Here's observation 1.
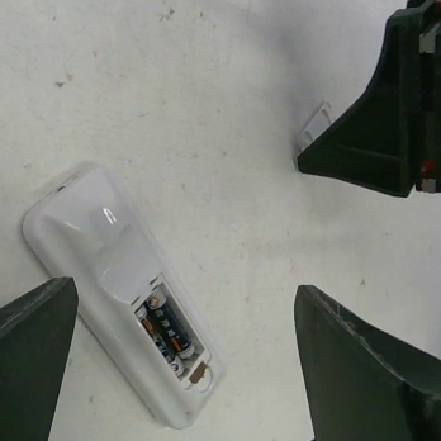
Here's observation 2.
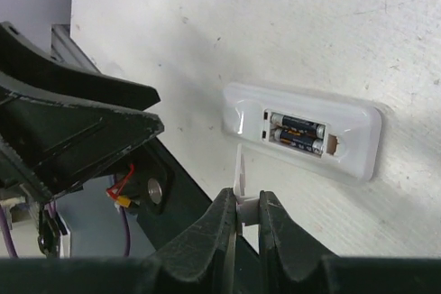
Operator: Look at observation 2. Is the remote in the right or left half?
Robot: Right
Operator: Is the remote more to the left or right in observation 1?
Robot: Left
